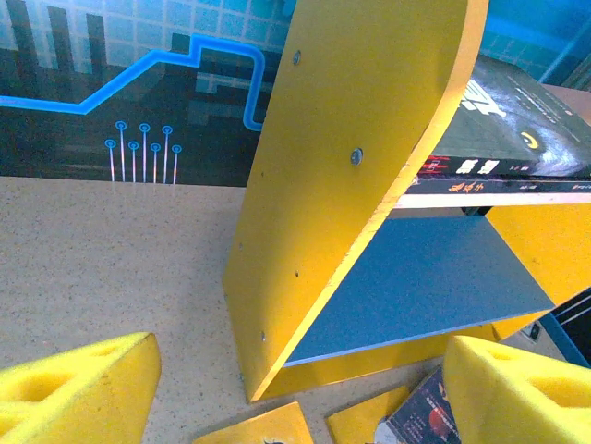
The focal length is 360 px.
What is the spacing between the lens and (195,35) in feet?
1.72

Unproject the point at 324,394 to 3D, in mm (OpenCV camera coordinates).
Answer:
(43, 254, 526)

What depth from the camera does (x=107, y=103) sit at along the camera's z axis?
0.56m

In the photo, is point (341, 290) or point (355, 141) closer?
point (355, 141)

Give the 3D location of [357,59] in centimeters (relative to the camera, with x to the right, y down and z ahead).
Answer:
(3.9, -10.1, 22.3)

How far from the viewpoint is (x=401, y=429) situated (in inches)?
19.61

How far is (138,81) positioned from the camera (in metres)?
0.55

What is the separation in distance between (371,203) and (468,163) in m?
0.06

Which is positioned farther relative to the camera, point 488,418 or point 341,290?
point 341,290

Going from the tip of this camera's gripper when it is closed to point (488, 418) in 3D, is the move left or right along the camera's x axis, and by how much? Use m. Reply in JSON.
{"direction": "right", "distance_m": 0.038}

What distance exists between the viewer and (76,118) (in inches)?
22.46

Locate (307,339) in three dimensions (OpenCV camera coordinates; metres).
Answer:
(0.014, 0.138, 0.420)

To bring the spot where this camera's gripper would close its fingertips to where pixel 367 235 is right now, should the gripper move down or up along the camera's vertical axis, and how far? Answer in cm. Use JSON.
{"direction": "up", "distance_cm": 2.5}

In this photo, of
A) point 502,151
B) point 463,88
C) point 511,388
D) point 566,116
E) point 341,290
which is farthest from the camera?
point 341,290

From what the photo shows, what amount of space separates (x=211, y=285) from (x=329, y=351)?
0.25m

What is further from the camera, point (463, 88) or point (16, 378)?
point (463, 88)

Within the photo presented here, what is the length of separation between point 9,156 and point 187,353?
444 mm

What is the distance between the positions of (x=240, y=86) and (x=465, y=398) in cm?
59.6

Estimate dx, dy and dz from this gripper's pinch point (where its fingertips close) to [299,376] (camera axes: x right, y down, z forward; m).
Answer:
(0.005, 0.191, 0.428)

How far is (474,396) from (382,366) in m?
0.54

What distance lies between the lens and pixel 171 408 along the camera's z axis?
0.46m

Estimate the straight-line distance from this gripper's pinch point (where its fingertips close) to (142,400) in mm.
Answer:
40

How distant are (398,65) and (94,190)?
0.62m

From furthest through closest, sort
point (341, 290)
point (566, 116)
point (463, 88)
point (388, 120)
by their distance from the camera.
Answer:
1. point (341, 290)
2. point (566, 116)
3. point (388, 120)
4. point (463, 88)

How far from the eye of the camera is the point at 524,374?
0.07m

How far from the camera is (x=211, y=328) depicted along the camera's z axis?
54.1cm

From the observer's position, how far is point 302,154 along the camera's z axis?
0.30 metres
